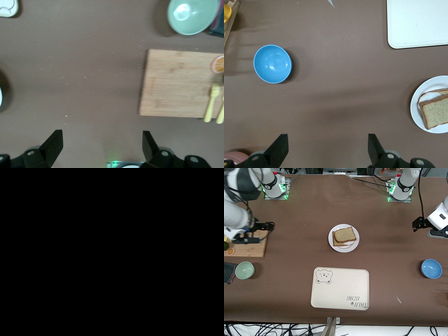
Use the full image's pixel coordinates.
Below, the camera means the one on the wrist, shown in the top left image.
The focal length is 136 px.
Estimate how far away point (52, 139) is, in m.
0.126
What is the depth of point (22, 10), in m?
0.380
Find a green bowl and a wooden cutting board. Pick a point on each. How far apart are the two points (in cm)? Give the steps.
Green bowl: pixel (192, 14), depth ≈ 37.3 cm
Wooden cutting board: pixel (175, 84), depth ≈ 45.1 cm
Offset in the image plane ≈ 19.6 cm
Depth offset = 45.1 − 37.3 = 7.8 cm
Total distance = √(offset in the image plane² + depth offset²) = √(19.6² + 7.8²) = 21.1 cm
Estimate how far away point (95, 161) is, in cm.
60.2
